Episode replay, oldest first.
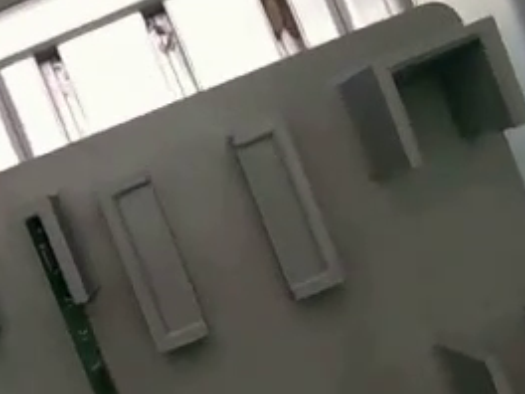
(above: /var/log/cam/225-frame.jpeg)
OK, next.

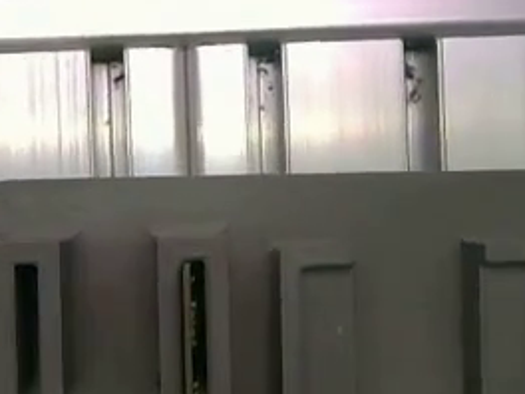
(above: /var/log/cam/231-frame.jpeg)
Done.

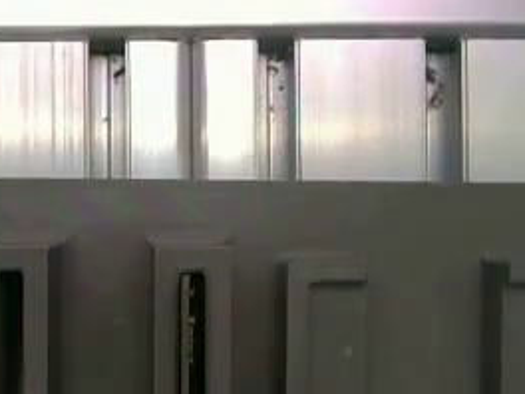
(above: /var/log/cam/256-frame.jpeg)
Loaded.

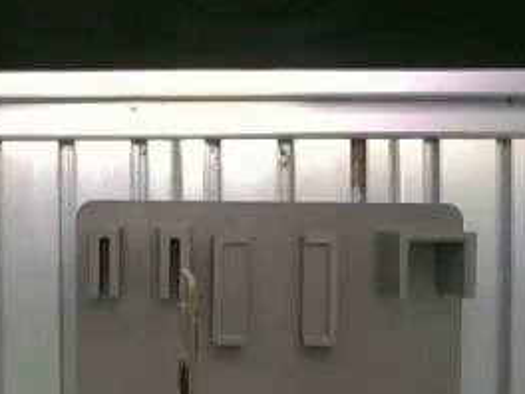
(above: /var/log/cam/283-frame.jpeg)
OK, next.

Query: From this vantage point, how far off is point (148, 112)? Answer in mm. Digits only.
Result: 429
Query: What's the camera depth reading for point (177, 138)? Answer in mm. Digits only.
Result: 431
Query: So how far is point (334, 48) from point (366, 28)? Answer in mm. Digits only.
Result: 60
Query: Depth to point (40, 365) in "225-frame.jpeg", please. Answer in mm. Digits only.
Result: 257
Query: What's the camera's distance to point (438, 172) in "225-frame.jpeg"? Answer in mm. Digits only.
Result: 278
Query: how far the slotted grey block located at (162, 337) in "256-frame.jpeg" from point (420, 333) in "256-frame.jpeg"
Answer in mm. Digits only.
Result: 62
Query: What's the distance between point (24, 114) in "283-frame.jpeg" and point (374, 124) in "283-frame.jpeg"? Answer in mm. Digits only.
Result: 191
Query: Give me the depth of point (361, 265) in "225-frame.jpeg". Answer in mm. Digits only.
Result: 273
